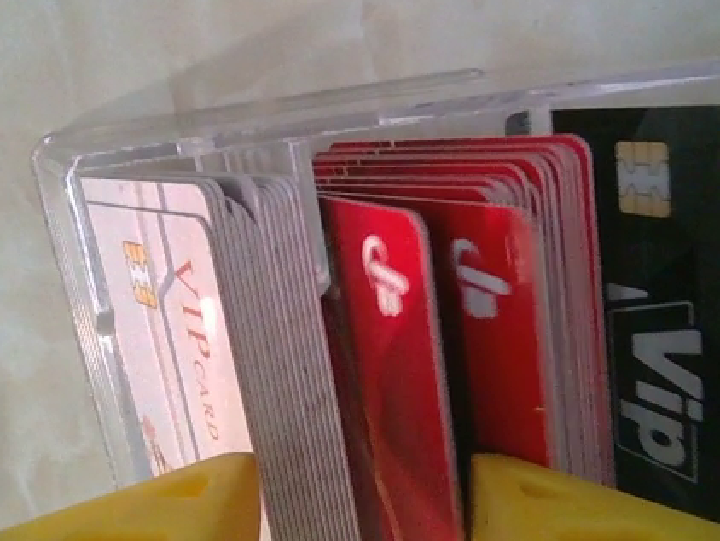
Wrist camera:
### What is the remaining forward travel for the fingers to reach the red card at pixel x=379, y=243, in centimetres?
0.9 cm.

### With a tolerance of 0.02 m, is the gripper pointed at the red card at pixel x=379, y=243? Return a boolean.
False

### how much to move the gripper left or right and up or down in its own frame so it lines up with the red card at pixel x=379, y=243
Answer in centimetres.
0.2 cm to the right / 3.4 cm up.

